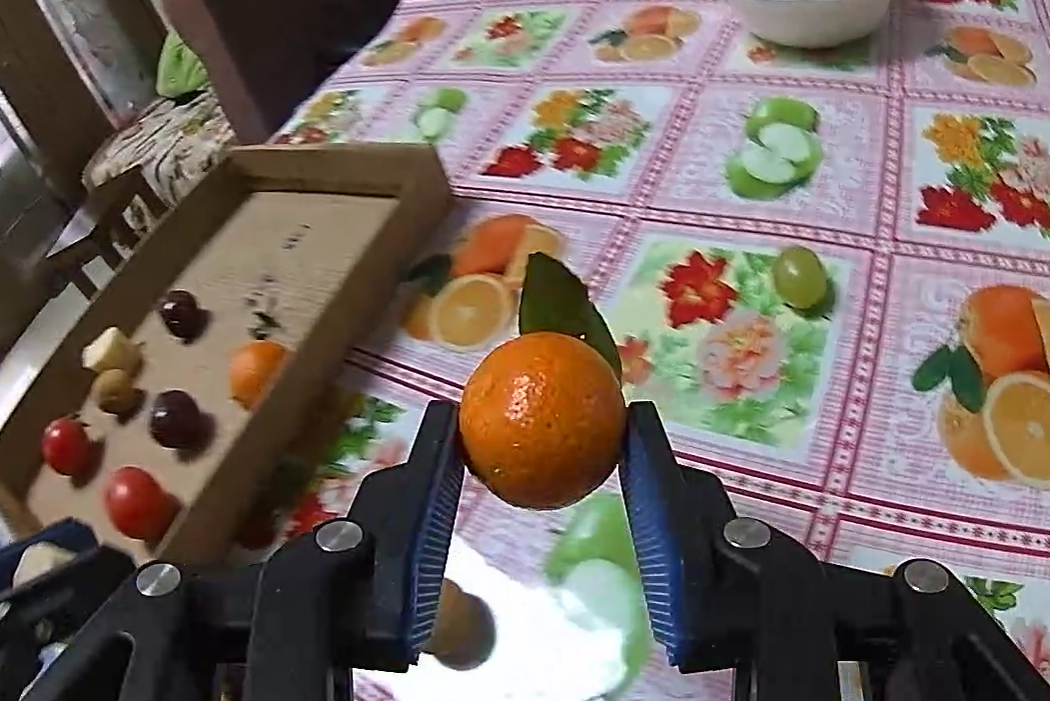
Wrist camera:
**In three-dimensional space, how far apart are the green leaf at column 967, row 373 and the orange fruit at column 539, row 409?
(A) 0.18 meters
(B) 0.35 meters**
A

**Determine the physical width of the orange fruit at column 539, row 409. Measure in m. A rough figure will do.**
0.03 meters

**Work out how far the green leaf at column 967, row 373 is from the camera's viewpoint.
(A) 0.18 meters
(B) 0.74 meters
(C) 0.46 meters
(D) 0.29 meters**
A

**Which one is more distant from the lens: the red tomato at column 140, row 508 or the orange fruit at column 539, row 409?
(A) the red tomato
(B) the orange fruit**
A

